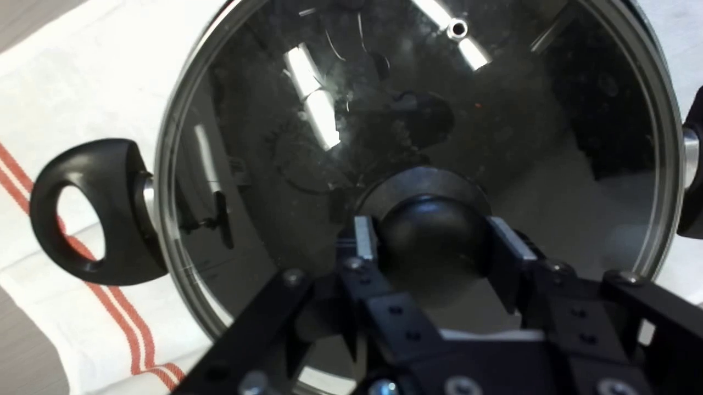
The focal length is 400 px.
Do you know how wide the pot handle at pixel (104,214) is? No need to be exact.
It's about 6 cm across.
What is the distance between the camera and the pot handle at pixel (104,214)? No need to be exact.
About 21 cm from the camera.
